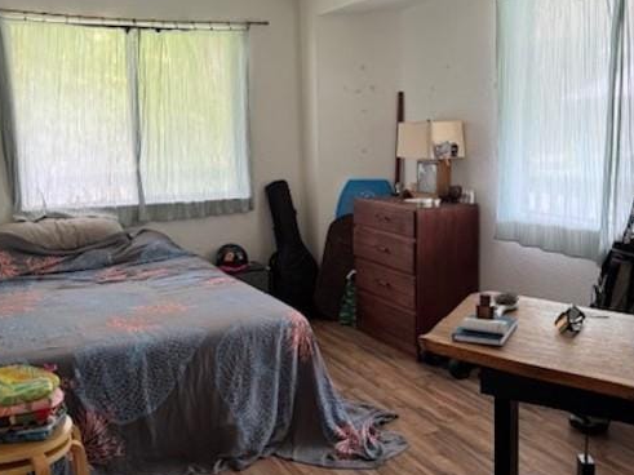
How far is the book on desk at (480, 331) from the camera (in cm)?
193.8
